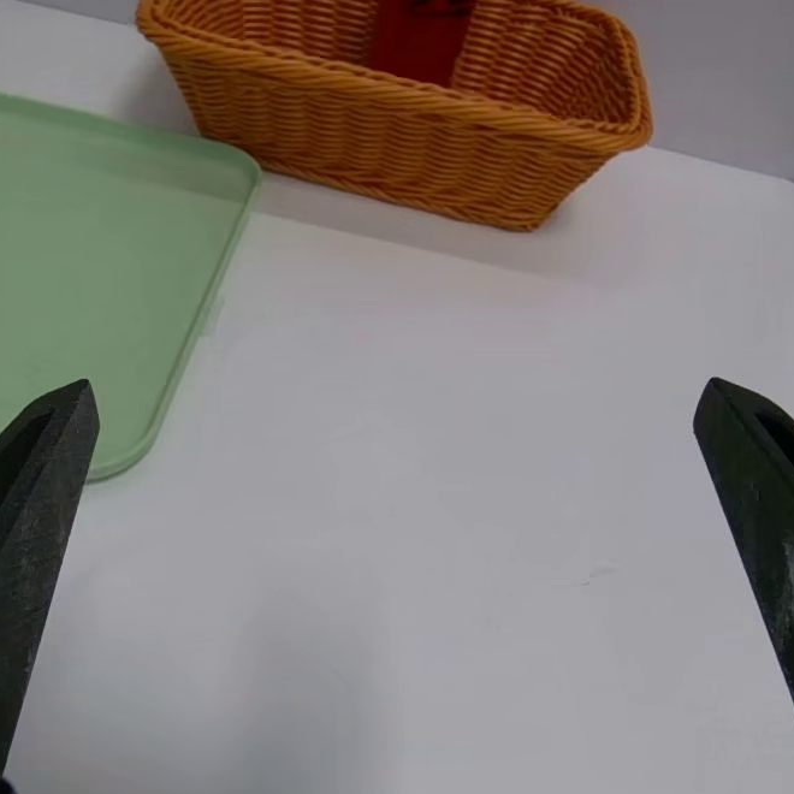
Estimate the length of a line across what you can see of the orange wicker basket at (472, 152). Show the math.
True span ~ 26.1 cm
Opposite edges: (194, 115), (650, 115)
Span in the image = 650 - 194 = 456 px
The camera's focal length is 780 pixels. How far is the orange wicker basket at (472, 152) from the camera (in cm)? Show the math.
Distance = focal length * true span / span in the image = 780 * 26.1 / 456 = 44.6 cm
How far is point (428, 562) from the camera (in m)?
0.323
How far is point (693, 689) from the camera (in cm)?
30.4
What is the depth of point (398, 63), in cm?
46.7
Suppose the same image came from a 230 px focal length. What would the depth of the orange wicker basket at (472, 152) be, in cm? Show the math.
Distance = focal length * true span / span in the image = 230 * 26.1 / 456 = 13.2 cm
